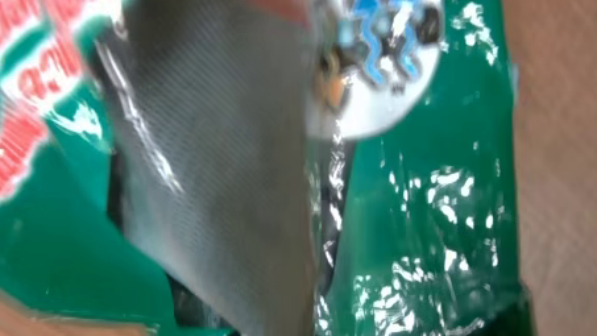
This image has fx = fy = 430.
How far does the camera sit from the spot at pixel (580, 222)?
9.7 centimeters
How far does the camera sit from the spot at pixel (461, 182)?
9.2 centimeters
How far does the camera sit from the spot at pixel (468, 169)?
9.1 centimeters
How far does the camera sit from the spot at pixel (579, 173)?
9.4 centimeters
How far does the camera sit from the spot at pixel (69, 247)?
9.1 centimeters
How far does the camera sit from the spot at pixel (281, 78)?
8.3 centimeters
